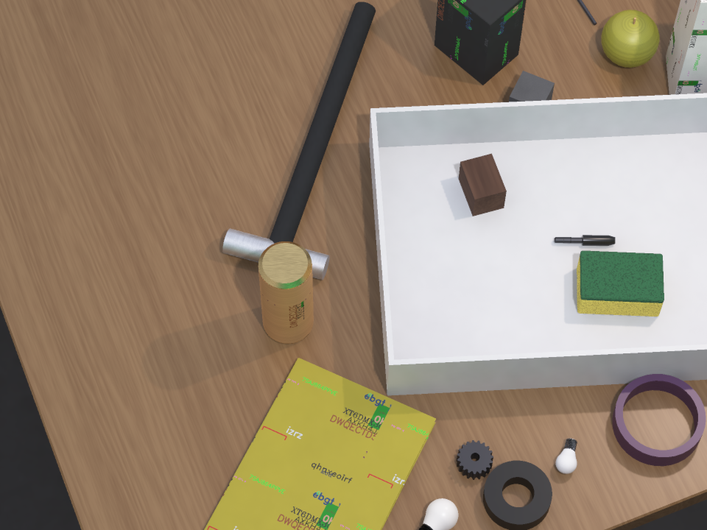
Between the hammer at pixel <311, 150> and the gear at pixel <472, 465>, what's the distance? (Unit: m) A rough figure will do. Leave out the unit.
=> 0.4
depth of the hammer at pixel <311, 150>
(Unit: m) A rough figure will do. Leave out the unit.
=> 2.1
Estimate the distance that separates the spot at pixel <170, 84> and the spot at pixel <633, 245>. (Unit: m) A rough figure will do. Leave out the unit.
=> 0.5
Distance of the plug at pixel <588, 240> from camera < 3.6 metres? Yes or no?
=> yes
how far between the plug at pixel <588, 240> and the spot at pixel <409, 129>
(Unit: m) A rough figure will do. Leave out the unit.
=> 0.2
